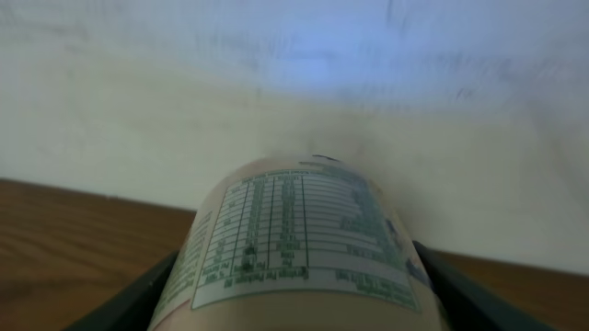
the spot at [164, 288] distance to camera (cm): 7.2
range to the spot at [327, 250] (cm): 6.2
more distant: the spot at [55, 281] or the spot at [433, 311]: spot at [55, 281]
